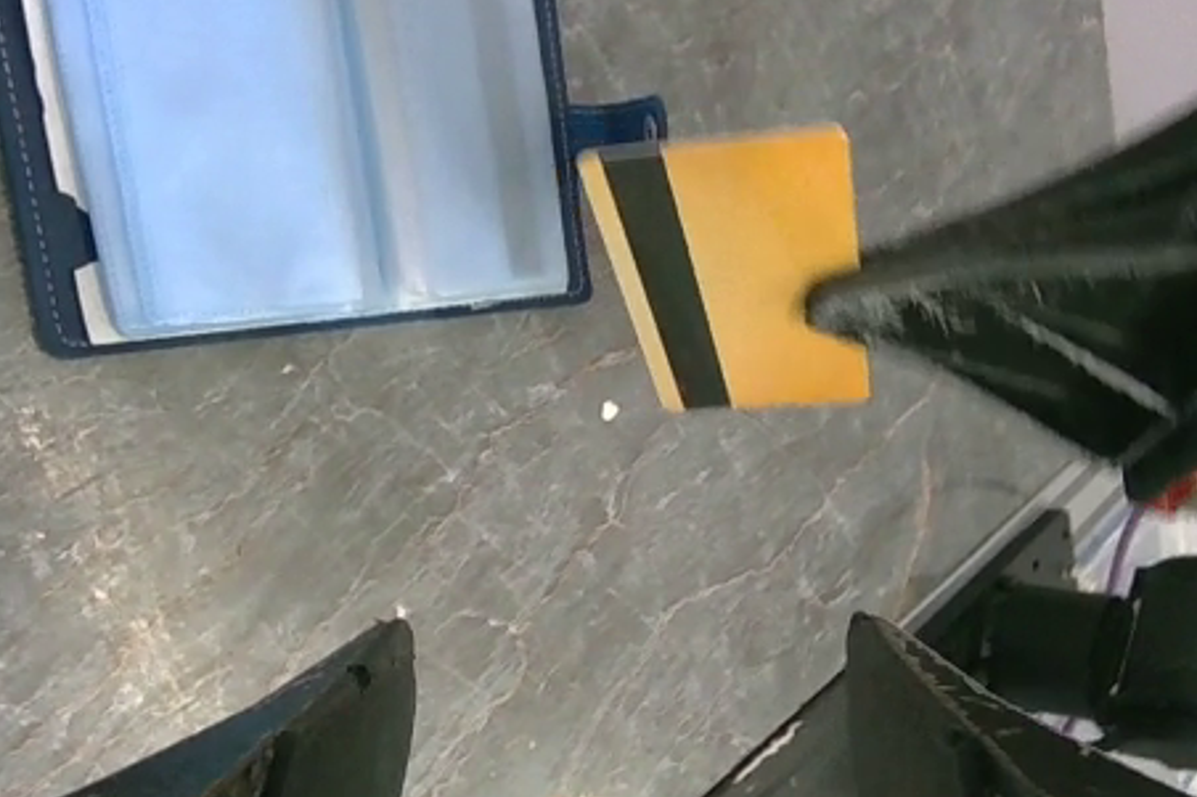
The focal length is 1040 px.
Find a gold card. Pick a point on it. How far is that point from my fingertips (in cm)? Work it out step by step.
Where the fingertips would meet: pixel (626, 643), depth ≈ 14.9 cm
Gold card: pixel (721, 226), depth ≈ 21.6 cm
Forward = object depth - fingertip depth = 21.6 - 14.9 = 6.7 cm
Right of the fingertips ≈ 1.9 cm
Down from the fingertips ≈ -7.8 cm
Distance = √(forward² + right² + down²) = √(6.7² + 1.9² + (-7.8)²) = 10.5 cm
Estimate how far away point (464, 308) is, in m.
0.29
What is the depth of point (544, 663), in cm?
32.9
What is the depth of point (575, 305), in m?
0.32
